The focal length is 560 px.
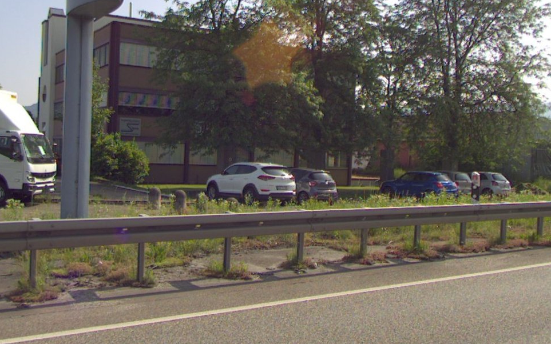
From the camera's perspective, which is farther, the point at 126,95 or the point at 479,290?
the point at 126,95

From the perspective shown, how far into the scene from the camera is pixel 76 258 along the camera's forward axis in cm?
729

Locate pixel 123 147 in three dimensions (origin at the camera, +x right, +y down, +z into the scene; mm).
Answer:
(-8773, -1366, 31594)

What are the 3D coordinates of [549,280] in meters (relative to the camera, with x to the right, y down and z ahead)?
(3.56, 1.37, 8.17)

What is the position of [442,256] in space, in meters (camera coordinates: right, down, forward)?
(2.63, 1.31, 9.67)

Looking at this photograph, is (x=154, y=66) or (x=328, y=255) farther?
(x=154, y=66)

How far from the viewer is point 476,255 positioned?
32.5ft

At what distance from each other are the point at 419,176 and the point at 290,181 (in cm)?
1024

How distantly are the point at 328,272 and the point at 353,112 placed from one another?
22645 mm

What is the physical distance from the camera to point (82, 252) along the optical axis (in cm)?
743

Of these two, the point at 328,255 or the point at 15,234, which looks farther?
the point at 328,255

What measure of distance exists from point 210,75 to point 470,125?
18.0 m

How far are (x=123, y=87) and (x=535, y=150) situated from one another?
31179 mm

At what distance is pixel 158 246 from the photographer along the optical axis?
813 centimetres

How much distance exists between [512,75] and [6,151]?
1242 inches

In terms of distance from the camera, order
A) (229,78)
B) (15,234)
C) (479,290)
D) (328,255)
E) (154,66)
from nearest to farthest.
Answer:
(15,234)
(479,290)
(328,255)
(229,78)
(154,66)

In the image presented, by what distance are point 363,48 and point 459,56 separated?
1129 cm

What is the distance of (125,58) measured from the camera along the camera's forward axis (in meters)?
34.7

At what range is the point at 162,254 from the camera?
319 inches

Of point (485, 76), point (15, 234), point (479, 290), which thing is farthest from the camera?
point (485, 76)

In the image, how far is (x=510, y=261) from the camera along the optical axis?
945cm

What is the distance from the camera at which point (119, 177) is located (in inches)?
1029

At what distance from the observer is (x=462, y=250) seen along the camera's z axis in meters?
10.4
